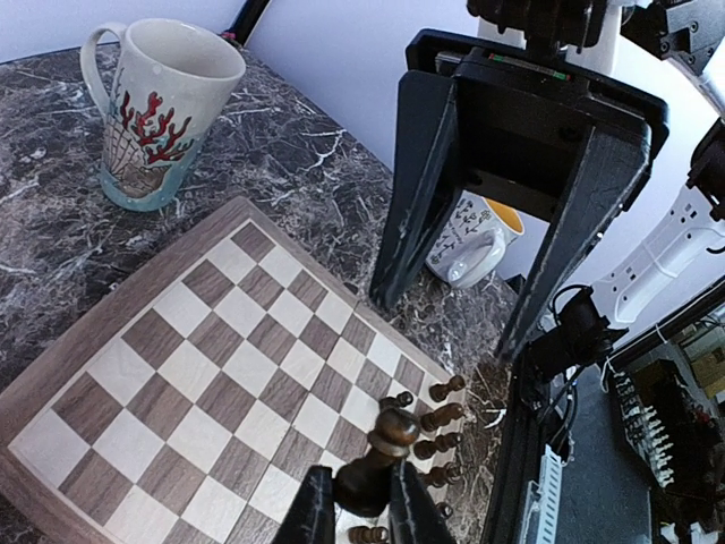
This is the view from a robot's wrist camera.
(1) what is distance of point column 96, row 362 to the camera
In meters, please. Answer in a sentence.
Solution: Seen from the camera, point column 96, row 362 lies at a depth of 0.183 m.
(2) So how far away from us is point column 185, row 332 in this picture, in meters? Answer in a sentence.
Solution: Point column 185, row 332 is at a depth of 0.230 m.
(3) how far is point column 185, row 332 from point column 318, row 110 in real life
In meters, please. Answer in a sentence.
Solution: The actual distance between point column 318, row 110 and point column 185, row 332 is close to 0.486 m.
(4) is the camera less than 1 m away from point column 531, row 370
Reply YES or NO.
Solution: YES
